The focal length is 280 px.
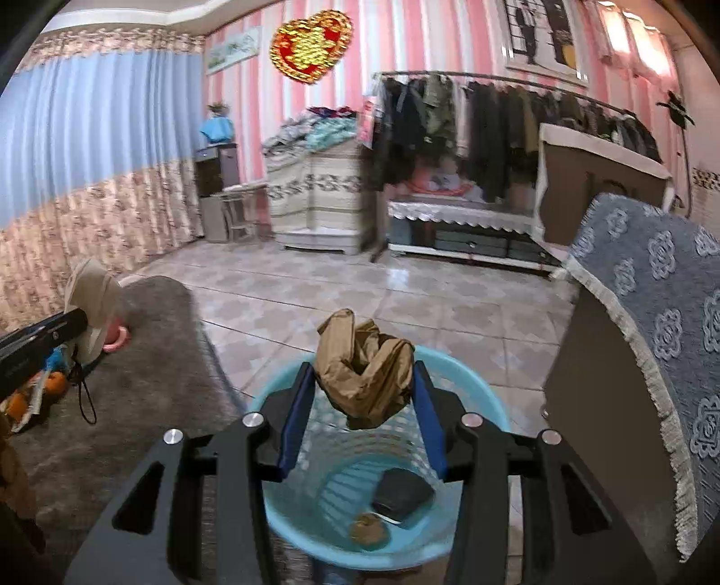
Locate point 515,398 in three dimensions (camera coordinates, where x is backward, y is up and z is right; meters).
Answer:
(-0.799, -0.351, 0.532)

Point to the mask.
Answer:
(92,288)

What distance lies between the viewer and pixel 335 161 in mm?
1708

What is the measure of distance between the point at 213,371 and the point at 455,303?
126.3 cm

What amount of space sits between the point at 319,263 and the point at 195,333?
1.544 meters

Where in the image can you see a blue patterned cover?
(653, 288)

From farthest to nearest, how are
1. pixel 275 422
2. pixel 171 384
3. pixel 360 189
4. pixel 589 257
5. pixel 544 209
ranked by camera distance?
pixel 360 189, pixel 544 209, pixel 589 257, pixel 171 384, pixel 275 422

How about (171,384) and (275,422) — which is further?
(171,384)

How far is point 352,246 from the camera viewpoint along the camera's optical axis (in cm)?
198.5

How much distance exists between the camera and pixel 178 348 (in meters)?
0.313

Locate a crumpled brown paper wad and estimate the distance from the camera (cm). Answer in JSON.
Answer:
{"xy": [365, 364], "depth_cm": 11.2}

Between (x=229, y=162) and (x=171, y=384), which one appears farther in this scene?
(x=229, y=162)

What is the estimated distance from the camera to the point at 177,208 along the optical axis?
7.583 feet

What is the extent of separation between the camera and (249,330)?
1.215m

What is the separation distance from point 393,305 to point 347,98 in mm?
1759

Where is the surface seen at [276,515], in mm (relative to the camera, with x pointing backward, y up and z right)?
(-145, -157, -61)

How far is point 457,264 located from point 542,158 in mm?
931

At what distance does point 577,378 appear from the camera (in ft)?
1.685

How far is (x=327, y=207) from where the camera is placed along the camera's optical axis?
1881 millimetres

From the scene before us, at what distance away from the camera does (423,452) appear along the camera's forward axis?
1.167 feet

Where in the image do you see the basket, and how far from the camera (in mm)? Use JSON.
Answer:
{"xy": [477, 405], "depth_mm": 254}
